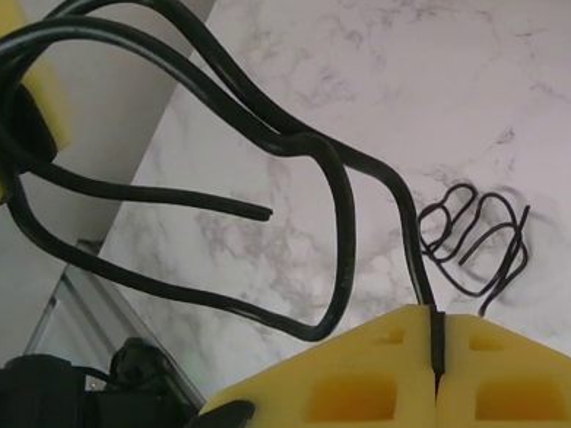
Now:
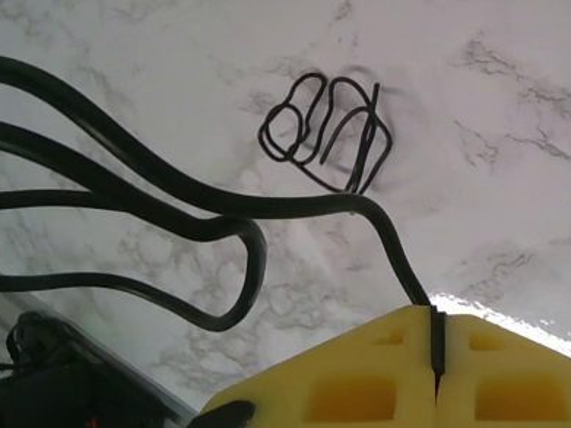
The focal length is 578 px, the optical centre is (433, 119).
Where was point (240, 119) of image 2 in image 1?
[386, 209]
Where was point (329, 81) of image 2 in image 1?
[480, 194]
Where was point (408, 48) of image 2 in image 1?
[559, 182]
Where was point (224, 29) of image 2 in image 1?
[392, 130]
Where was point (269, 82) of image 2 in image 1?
[422, 183]
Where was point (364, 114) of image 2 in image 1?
[509, 230]
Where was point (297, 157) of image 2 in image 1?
[436, 254]
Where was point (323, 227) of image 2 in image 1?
hidden
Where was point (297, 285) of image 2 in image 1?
hidden
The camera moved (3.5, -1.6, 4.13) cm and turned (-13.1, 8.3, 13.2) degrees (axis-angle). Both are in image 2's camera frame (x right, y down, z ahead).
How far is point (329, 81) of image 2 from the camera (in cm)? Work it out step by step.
Same point in image 1: (480, 194)
Lens distortion: small
Without the rotation = (480, 194) rotated by (13.1, -8.3, -13.2) degrees = (397, 59)
Disparity in x = 397 - 329 = 68 px
Pixels from centre = 397 - 433 = -36 px
Depth = (focal length * move right - pixels from centre * move ahead) / disparity = (578 * 3.5 - (-36) * 4.13) / 68 = (2023 - (-148.68)) / 68 = 2171.68 / 68 = 31.9 cm
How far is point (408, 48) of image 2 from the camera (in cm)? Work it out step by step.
Same point in image 1: (559, 182)
Lens distortion: small
Without the rotation = (559, 182) rotated by (13.1, -8.3, -13.2) degrees = (470, 30)
Disparity in x = 470 - 408 = 62 px
Pixels from centre = 470 - 433 = 37 px
Depth = (focal length * move right - pixels from centre * move ahead) / disparity = (578 * 3.5 - 37 * 4.13) / 62 = (2023 - 152.81) / 62 = 1870.19 / 62 = 30.2 cm
